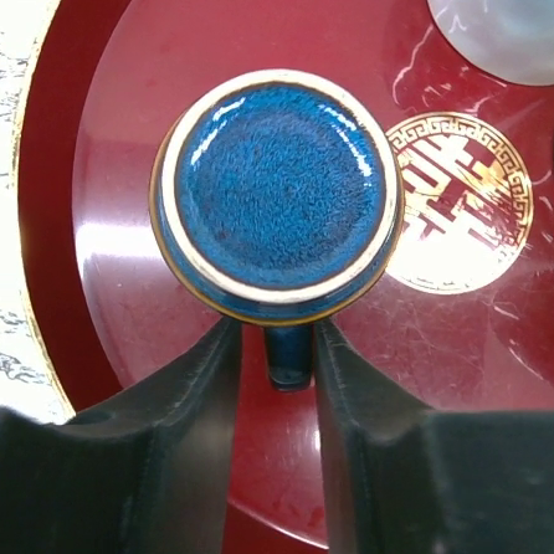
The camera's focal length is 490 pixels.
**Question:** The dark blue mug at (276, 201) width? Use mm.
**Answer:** 54 mm.

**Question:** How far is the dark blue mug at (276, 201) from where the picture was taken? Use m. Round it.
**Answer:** 0.10 m.

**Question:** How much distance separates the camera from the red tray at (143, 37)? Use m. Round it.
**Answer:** 0.18 m.

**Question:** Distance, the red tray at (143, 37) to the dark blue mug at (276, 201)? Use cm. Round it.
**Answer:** 12 cm.

